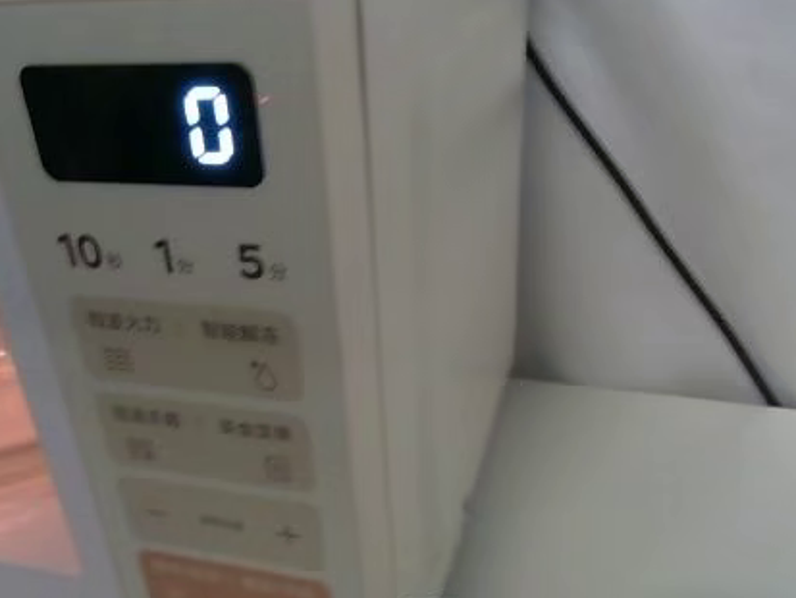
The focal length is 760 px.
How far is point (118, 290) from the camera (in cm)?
17.6
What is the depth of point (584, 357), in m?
0.476
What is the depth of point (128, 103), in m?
0.152
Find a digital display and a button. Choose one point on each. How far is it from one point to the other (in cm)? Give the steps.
Digital display: at (124, 124), depth ≈ 15.5 cm
Button: at (207, 519), depth ≈ 20.6 cm
Difference across the image ≈ 9.1 cm
Depth difference = 20.6 − 15.5 = 5.1 cm
Distance = √(difference across the image² + depth difference²) = √(9.1² + 5.1²) = 10.4 cm
